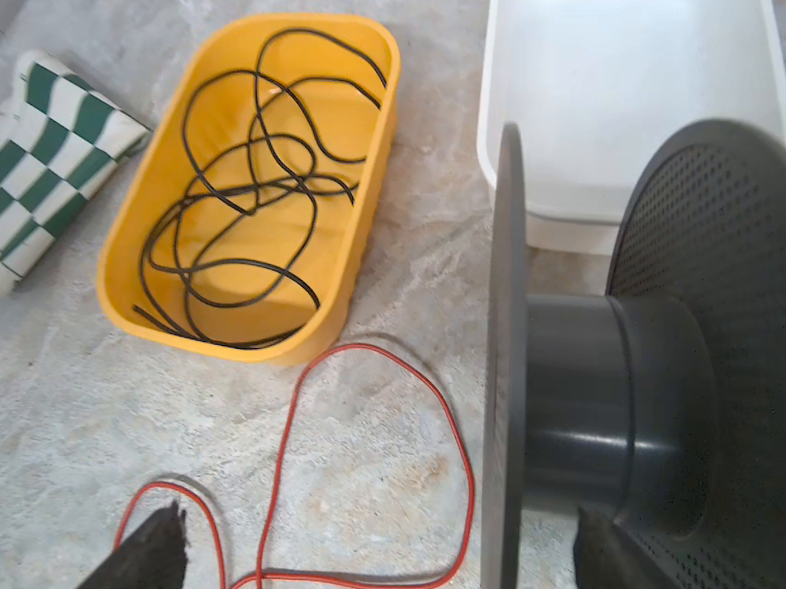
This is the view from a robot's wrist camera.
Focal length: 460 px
1. Facing the lens head-on, would the grey perforated reel at <691, 413> be off to your left or right?
left
2. If you kept only the pixel columns with index below width / 2, would the part of the white plastic tub at <631, 25> still be visible?
no
3. Would the grey perforated reel at <691, 413> sit on the right once the photo is rotated through 180 degrees?
no
4. Which half of the photo could you skip when looking for the part of the white plastic tub at <631, 25>, left or right?
left
